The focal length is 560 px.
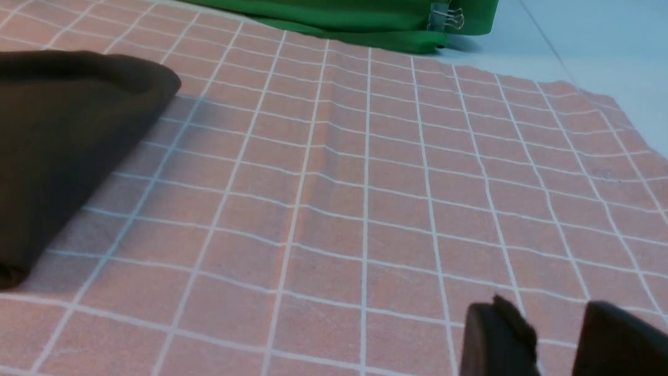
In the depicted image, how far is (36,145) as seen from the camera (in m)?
0.32

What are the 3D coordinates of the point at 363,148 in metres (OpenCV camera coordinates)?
(0.023, -0.031, 0.437)

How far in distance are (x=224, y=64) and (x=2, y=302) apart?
314mm

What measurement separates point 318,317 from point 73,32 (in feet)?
1.28

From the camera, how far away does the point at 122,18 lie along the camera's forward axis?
56.5 cm

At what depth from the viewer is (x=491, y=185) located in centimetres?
42.2

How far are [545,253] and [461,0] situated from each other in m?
0.36

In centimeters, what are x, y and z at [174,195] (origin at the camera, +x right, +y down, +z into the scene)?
(-10.0, 0.4, 35.1)

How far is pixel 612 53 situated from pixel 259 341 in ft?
2.04

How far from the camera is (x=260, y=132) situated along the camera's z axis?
0.43m

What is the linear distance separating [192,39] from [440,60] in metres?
0.27

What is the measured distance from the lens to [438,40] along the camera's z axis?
627mm

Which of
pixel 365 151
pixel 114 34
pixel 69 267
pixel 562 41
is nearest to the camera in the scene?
pixel 69 267

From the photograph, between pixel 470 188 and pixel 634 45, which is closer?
pixel 470 188

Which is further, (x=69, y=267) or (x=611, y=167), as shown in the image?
(x=611, y=167)

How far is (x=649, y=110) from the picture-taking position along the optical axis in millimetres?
569

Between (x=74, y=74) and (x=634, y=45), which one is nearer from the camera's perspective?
(x=74, y=74)

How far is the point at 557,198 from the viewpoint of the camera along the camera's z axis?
0.42m

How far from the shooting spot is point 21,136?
322 mm

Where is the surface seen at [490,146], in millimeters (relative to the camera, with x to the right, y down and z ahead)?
(133, -35, 473)

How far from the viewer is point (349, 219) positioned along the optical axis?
0.36 m

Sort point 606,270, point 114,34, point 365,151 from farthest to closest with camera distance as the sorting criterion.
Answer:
point 114,34 → point 365,151 → point 606,270

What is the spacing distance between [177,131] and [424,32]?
330 mm
